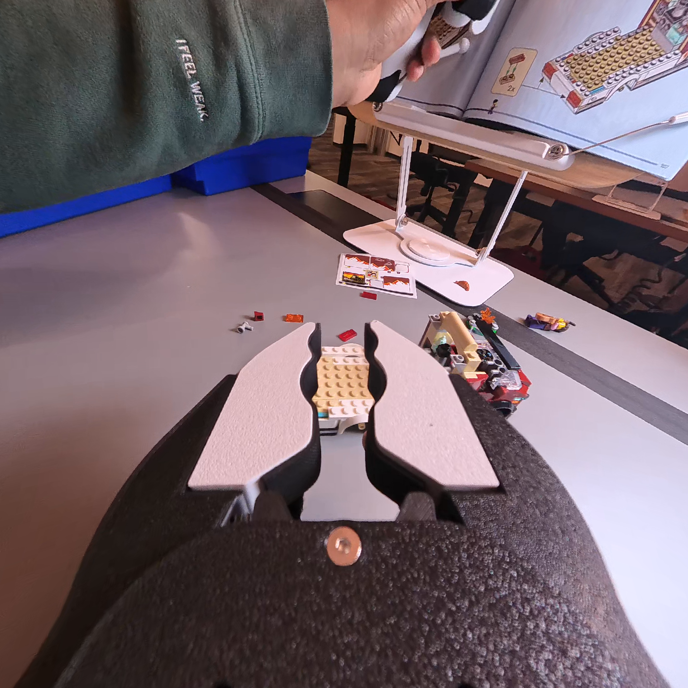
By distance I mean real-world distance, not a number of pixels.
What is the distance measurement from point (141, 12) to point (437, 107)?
0.254m

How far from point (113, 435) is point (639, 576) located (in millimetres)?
316

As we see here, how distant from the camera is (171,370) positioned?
0.216m

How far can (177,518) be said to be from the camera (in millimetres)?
57

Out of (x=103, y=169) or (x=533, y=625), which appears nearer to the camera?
(x=533, y=625)

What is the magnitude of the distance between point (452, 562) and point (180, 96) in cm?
26.7

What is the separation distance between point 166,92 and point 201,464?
0.231 m

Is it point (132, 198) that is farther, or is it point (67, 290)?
point (132, 198)

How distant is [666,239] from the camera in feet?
3.730

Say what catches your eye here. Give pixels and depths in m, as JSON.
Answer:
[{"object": "pale grey table", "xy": [130, 283], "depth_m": 0.282}]

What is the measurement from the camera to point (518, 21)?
24.4cm

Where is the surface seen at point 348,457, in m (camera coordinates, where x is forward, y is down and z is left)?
(0.187, 0.073, -0.003)

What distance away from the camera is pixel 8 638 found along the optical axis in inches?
4.44

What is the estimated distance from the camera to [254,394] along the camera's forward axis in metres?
0.086

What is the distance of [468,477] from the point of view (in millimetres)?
64

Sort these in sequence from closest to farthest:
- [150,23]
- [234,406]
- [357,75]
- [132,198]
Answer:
[234,406]
[150,23]
[357,75]
[132,198]

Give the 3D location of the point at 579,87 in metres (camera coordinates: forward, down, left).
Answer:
(0.233, -0.207, -0.191)

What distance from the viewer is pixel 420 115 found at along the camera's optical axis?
11.81 inches
